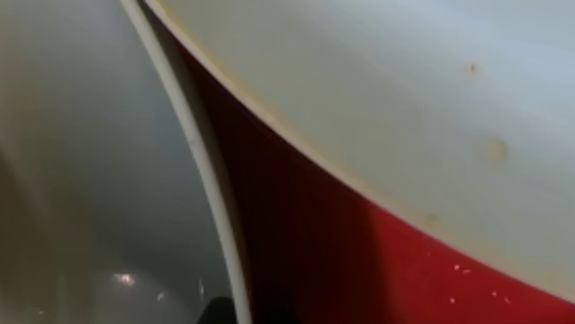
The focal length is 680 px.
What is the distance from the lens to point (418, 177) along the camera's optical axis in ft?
0.248

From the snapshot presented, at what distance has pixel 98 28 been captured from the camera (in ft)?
0.301

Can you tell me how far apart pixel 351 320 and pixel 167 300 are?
0.090 ft

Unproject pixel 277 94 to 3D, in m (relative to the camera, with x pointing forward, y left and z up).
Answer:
(0.075, 0.001, 0.008)

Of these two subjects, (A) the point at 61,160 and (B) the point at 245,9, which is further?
(A) the point at 61,160

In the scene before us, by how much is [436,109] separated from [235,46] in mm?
25

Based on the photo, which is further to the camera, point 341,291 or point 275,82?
point 341,291

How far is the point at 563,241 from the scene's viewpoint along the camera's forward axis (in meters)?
0.076

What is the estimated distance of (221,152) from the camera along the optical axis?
3.65 inches

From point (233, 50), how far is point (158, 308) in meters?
0.047

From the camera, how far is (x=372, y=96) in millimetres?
79

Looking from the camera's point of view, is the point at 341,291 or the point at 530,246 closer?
the point at 530,246

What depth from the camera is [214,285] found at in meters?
0.098

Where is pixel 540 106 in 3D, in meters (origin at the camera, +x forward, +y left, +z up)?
(0.080, -0.029, 0.007)

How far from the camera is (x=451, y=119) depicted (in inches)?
3.15

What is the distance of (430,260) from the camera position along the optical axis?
0.092 meters

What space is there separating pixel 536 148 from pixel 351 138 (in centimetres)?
2.2

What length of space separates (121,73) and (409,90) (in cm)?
4.0

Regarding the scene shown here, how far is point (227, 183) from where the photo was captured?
0.091 metres

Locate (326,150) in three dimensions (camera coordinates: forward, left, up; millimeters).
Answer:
(73, -4, 1)

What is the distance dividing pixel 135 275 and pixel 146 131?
24 mm
